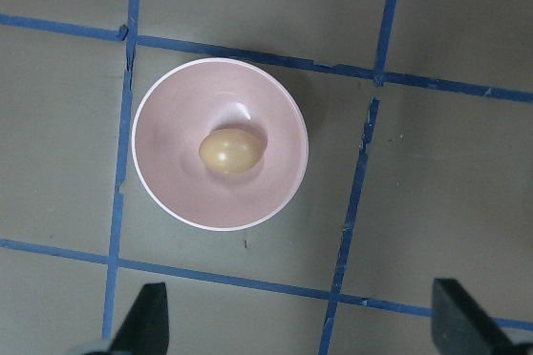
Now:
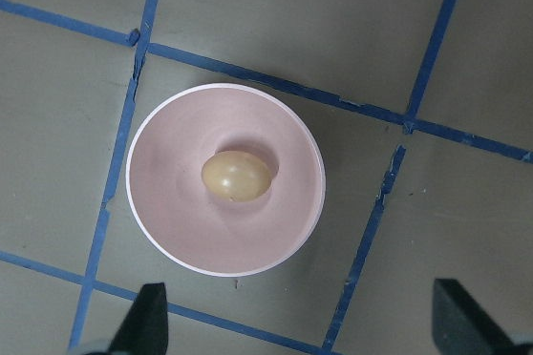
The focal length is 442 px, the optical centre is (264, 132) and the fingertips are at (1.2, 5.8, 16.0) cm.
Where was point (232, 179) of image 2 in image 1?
[227, 153]
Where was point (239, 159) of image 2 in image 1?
[231, 136]
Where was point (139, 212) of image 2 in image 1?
[150, 185]
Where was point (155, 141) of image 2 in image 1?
[154, 122]
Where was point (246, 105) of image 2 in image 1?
[231, 79]
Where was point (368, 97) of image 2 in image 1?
[338, 58]
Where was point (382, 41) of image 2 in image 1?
[343, 6]
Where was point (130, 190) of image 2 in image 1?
[139, 169]
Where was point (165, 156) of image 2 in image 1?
[165, 137]
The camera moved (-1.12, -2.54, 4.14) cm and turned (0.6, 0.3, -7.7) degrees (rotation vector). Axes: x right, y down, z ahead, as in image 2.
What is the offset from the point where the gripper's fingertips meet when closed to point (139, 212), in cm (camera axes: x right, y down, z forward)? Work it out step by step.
Same point in image 1: (150, 185)
Lens distortion: small
Without the rotation = (150, 185) rotated by (-0.6, -0.3, 7.7) degrees = (141, 174)
Shift in y = 174 - 212 = -38 px
Pixels from centre = 174 - 132 = 42 px
Depth = (focal length · move down - pixels from centre · move ahead) / shift = (442 · (-2.54) - 42 · 4.14) / (-38) = (-1122.68 - 173.88) / (-38) = -1296.56 / (-38) = 34.1 cm
Right of the camera = (x - centre x) · depth / focal length = (139 - 264) · 34.1 / 442 = -9.6 cm
Down from the camera = (y - centre y) · depth / focal length = (212 - 132) · 34.1 / 442 = 6.2 cm
From the fingertips = (right, down, depth) - fingertips = (-9.6, 6.2, 34.1) - (1.2, 5.8, 16.0) = (-10.8, 0.4, 18.1) cm
Would closing now pinch that exact spot? no
